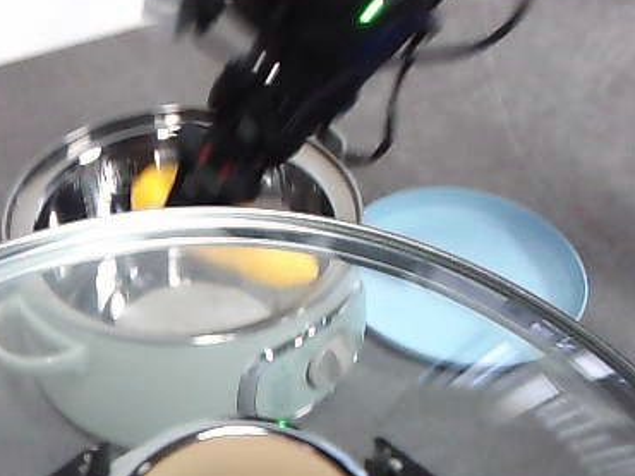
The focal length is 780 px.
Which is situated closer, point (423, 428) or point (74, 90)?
point (423, 428)

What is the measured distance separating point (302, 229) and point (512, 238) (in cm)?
53.9

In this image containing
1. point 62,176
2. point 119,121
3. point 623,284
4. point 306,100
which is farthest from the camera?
point 623,284

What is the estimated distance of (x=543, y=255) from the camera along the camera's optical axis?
689 mm

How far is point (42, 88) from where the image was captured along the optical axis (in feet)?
2.85

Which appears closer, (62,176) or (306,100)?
(306,100)

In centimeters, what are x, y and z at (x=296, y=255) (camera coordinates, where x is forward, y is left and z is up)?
(20.8, 0.6, -0.5)

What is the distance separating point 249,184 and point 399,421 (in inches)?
8.36

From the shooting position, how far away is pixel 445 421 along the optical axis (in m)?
0.56

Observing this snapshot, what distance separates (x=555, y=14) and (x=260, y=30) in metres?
0.73

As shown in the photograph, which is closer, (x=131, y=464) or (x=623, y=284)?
(x=131, y=464)

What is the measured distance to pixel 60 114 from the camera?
2.727ft

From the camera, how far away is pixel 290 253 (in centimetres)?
20.6

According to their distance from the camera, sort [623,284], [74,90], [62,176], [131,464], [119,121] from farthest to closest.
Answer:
[74,90], [623,284], [119,121], [62,176], [131,464]

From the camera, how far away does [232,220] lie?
198 millimetres

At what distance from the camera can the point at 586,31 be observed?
3.293 feet

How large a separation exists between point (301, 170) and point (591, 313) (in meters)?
0.27

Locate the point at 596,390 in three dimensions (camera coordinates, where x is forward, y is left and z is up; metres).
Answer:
(0.177, -0.061, -0.034)

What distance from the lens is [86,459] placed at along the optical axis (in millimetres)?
116

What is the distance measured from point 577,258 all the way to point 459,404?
0.18 metres

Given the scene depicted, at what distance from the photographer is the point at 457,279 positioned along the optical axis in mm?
191

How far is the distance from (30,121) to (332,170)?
408 mm

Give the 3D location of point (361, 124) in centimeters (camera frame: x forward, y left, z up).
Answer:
(84.4, -4.5, 11.8)
